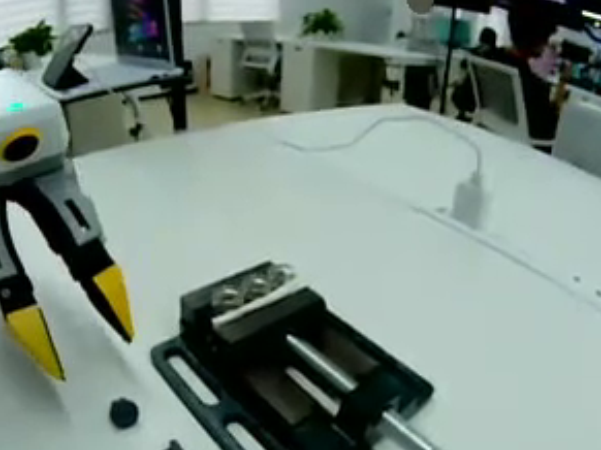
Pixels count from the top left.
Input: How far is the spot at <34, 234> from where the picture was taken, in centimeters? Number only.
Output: 42.7
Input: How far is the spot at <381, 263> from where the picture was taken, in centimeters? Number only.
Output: 42.8
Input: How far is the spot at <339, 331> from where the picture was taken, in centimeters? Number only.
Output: 32.1
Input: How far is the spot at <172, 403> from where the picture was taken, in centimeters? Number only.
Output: 25.1
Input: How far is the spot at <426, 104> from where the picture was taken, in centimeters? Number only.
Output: 409.8
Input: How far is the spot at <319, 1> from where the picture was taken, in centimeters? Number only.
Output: 539.0
